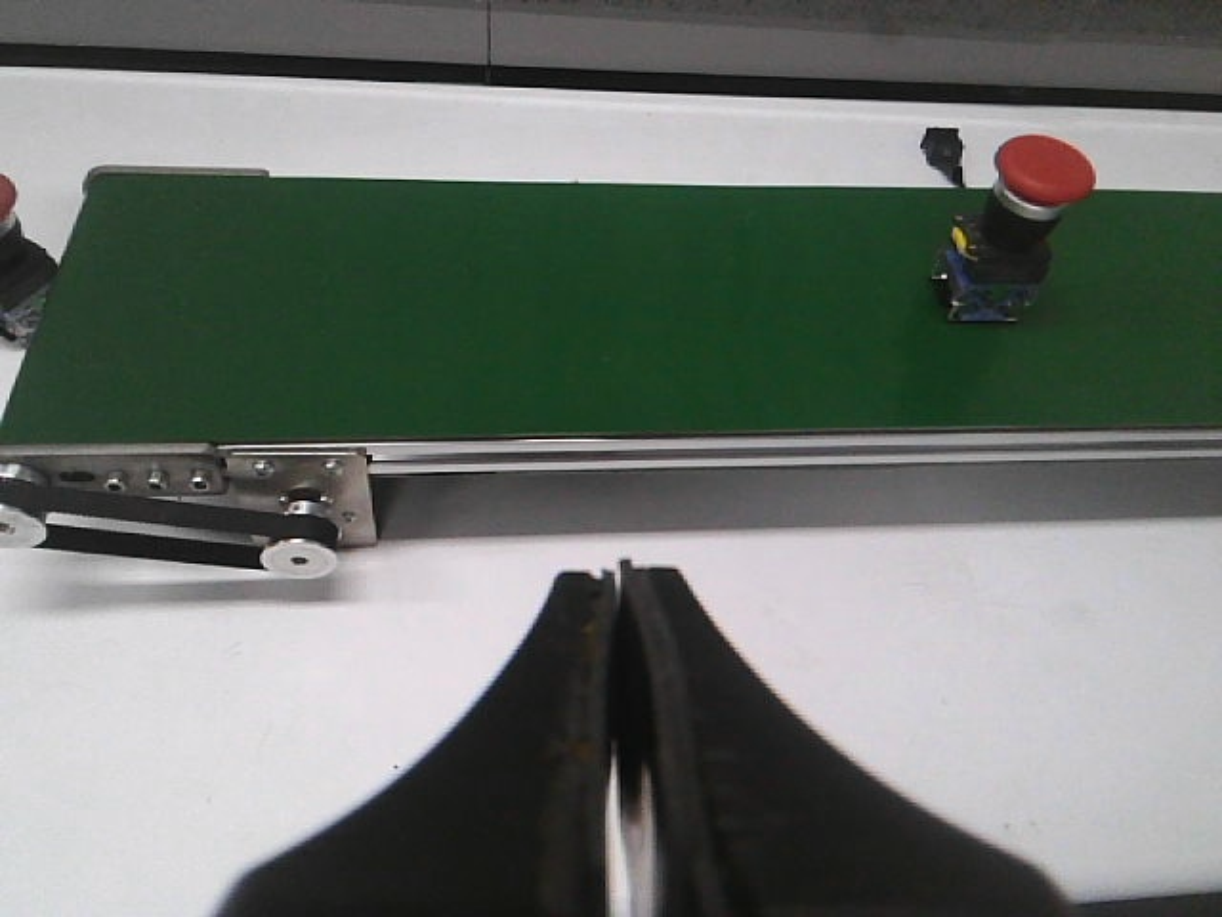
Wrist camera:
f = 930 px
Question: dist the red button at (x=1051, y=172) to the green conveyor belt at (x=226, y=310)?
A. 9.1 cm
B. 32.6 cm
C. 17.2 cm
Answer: B.

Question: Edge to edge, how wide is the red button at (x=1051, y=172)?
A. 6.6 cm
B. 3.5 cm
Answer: B.

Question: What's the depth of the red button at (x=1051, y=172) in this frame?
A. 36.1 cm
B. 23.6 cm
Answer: A.

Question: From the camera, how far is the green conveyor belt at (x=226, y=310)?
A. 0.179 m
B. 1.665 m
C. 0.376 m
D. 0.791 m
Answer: C.

